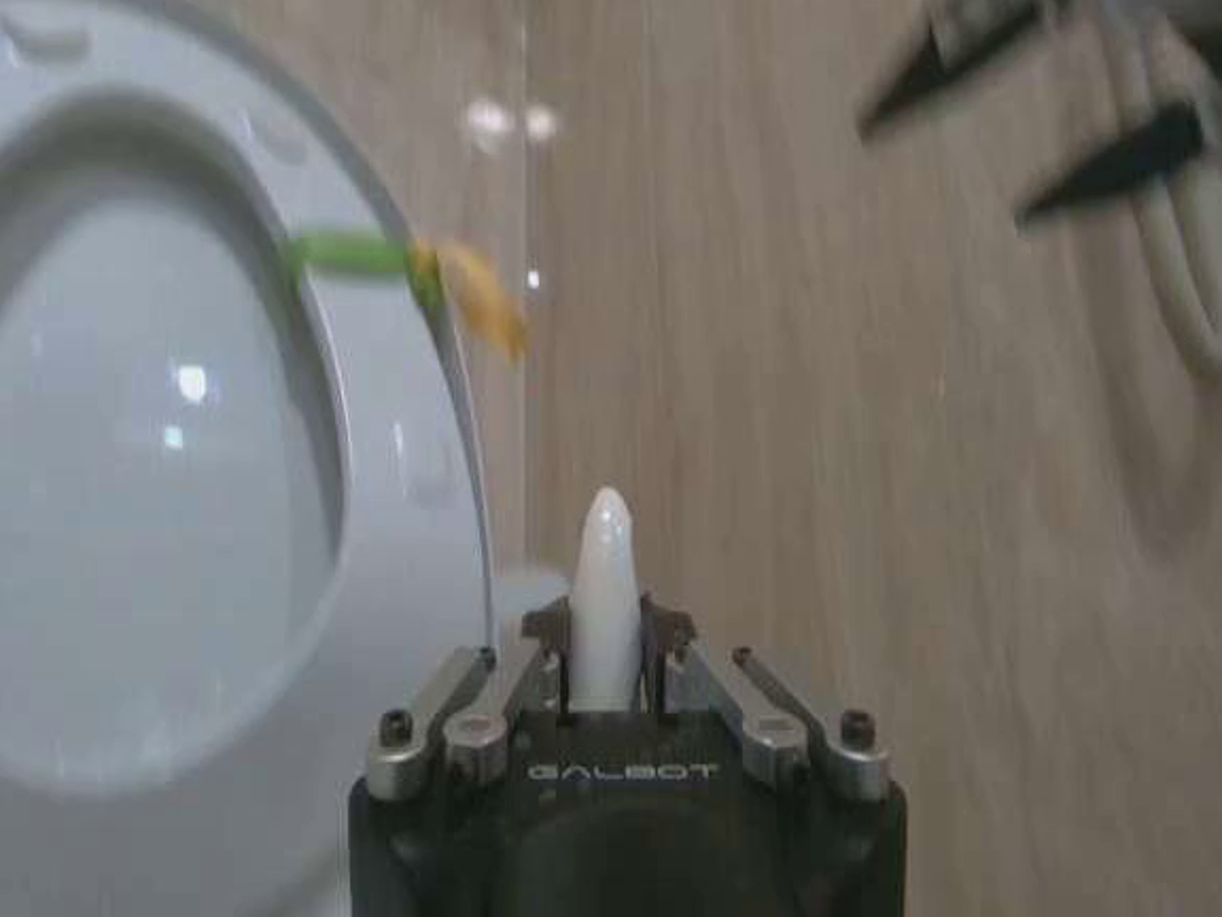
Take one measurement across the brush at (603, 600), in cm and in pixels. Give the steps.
Actual size ≈ 1.9 cm
Edges: (569, 600), (639, 600)
Size in the image = 639 - 569 = 70 px
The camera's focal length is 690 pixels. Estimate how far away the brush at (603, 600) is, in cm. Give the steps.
Distance from the camera = focal length × actual size / size in the image = 690 × 1.9 / 70 = 18.7 cm
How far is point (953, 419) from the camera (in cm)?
51.5
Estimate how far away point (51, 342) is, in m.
0.385
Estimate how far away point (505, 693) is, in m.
0.141
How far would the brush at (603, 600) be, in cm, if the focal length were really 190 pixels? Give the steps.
Distance from the camera = focal length × actual size / size in the image = 190 × 1.9 / 70 = 5.2 cm
